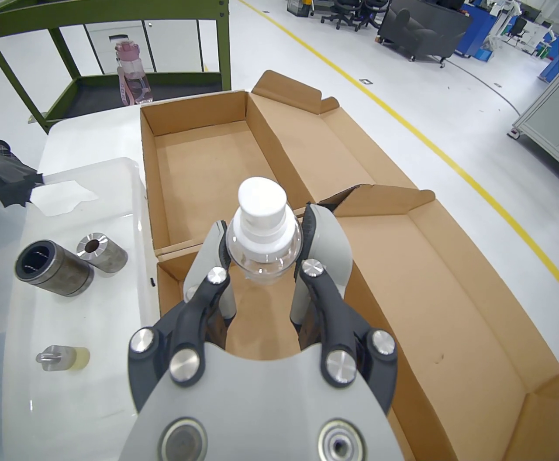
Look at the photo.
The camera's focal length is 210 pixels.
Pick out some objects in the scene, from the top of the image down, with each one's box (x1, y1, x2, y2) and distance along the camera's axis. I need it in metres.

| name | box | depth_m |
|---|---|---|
| gray metal cabinet | [85, 20, 204, 74] | 1.425 |
| pink water bottle | [115, 40, 153, 106] | 0.761 |
| open cardboard box | [141, 71, 559, 461] | 0.209 |
| metal cylinder | [76, 232, 128, 273] | 0.263 |
| metal cylinder | [15, 240, 94, 296] | 0.217 |

